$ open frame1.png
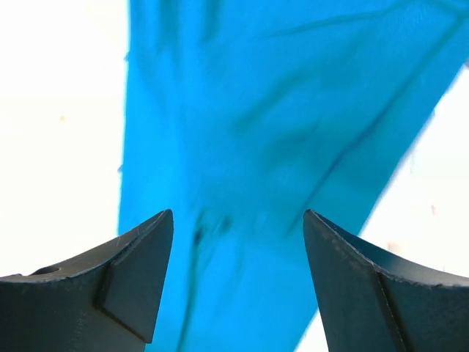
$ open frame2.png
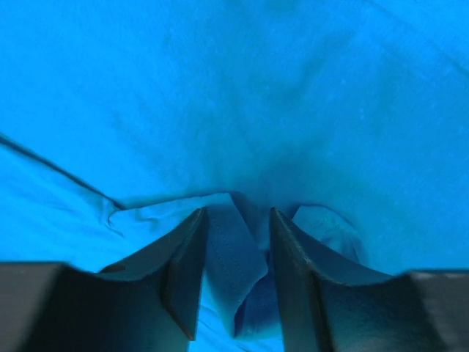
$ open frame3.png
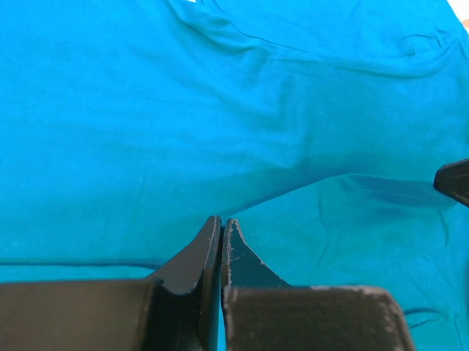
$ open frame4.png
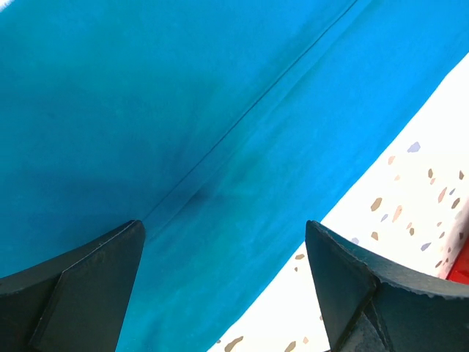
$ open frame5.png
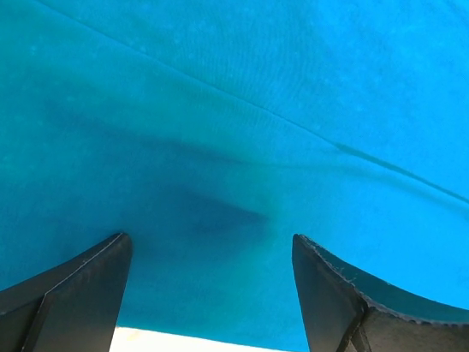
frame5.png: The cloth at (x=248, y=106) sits 5.9 in from the camera.
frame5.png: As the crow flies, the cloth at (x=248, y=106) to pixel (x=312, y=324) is 3.6 in.
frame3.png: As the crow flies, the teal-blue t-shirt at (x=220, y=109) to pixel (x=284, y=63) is 2.4 in.
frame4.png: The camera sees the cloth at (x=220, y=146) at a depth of 6.5 in.
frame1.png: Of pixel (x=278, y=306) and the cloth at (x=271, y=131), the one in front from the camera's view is the cloth at (x=271, y=131).
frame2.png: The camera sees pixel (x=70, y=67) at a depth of 5.8 in.
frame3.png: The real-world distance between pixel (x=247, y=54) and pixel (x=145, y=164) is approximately 4.3 in.
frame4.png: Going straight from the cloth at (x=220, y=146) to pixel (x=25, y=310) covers 4.6 in.
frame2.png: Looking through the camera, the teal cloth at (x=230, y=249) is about 6.2 in away.
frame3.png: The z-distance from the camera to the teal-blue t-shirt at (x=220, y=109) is 8.2 in.
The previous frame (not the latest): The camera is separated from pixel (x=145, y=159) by 5.8 in.
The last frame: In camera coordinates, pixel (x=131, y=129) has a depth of 5.4 in.
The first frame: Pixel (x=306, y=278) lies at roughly 8.6 in from the camera.
